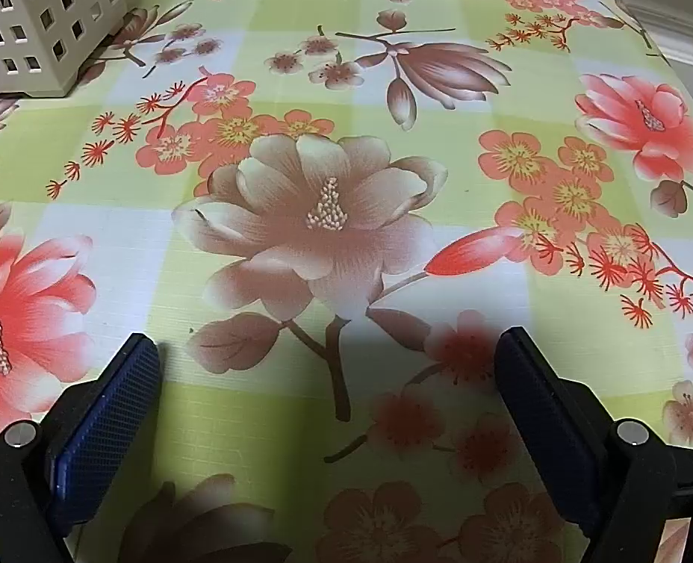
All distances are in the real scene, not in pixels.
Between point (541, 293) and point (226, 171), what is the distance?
113 millimetres

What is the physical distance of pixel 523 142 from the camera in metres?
0.17

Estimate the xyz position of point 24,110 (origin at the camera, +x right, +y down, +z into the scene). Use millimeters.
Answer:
(-161, -80, 176)

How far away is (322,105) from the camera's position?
0.17 m

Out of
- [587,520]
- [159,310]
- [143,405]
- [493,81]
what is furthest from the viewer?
[493,81]

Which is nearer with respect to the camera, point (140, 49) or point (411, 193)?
point (411, 193)

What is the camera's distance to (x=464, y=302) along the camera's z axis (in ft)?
0.43

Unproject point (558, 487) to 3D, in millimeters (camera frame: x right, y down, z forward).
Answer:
(42, 43, 79)

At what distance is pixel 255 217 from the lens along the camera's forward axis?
0.478ft

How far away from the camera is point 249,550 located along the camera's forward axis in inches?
3.86

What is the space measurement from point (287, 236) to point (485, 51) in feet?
0.46

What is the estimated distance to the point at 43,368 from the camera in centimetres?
11.7

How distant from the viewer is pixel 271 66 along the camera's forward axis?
0.19 meters

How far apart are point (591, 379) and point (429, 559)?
0.222ft

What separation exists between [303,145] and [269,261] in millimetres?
50

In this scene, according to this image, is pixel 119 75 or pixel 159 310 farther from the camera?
pixel 119 75

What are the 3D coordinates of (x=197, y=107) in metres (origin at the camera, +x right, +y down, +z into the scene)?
(-0.061, -0.070, 0.172)

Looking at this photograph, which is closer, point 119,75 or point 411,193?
point 411,193

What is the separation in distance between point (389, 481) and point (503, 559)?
0.04 m

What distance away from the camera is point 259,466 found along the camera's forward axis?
0.11 metres

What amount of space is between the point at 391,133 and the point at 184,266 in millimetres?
90

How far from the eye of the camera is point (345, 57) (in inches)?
7.45

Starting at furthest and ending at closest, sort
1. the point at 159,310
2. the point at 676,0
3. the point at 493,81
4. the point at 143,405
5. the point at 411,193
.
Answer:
1. the point at 676,0
2. the point at 493,81
3. the point at 411,193
4. the point at 159,310
5. the point at 143,405
